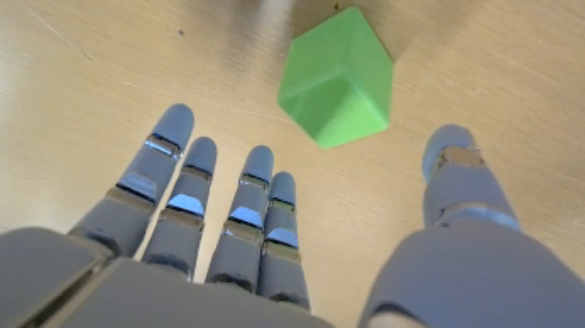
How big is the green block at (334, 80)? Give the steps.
Physical span ≈ 5.8 cm
Opposite edges: (305, 33), (369, 135)
Span in pixels = √((369 - 305)² + (135 - 33)²) = 120 px
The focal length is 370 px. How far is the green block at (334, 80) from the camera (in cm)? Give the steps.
Depth = focal length · physical span / span in pixels = 370 · 5.8 / 120 = 17.9 cm
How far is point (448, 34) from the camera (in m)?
0.181
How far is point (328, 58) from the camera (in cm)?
16.8
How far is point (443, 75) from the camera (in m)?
0.201
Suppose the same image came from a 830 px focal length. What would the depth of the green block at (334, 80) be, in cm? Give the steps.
Depth = focal length · physical span / span in pixels = 830 · 5.8 / 120 = 40.1 cm
